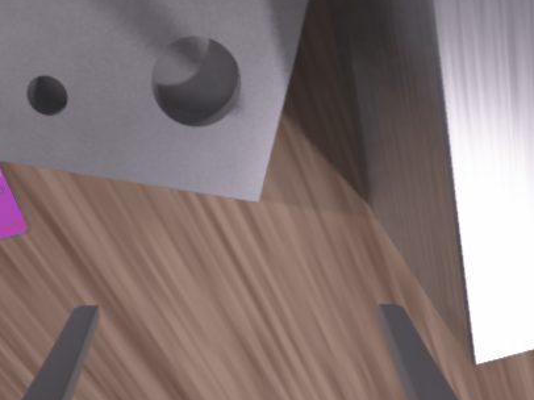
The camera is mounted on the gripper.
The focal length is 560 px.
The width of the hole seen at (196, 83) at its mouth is 24 millimetres.
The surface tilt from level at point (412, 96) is 90 degrees.
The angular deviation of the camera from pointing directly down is 25 degrees.
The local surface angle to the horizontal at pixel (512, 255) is 0 degrees.
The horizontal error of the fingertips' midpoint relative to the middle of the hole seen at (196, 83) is 39 millimetres.
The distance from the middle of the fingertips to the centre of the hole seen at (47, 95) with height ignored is 59 millimetres.
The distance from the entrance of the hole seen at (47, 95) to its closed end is 15 millimetres.
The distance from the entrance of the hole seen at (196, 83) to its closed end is 15 millimetres.
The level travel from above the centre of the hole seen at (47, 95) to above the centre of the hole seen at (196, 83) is 40 millimetres.
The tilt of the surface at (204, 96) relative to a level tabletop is 0 degrees.
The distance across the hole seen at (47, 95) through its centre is 11 millimetres.
